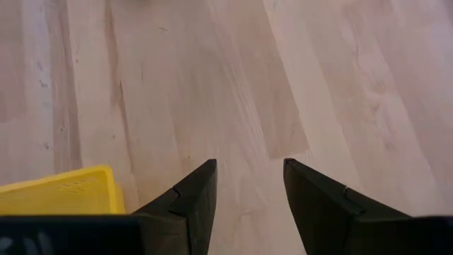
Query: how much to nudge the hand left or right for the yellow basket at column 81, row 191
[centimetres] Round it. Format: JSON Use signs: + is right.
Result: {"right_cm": -14}
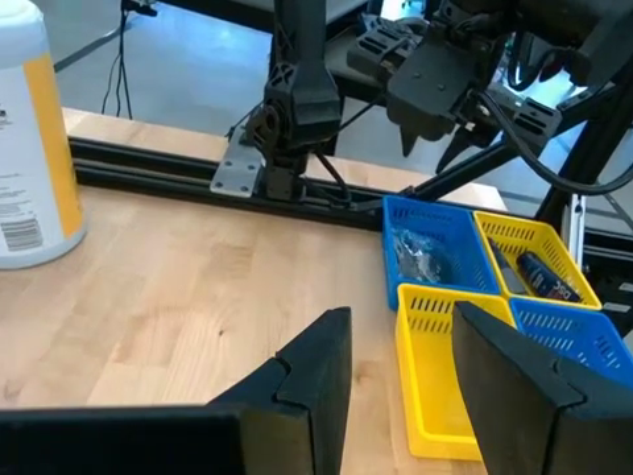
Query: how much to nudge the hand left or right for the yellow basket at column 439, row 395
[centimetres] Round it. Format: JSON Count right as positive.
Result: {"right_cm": 6}
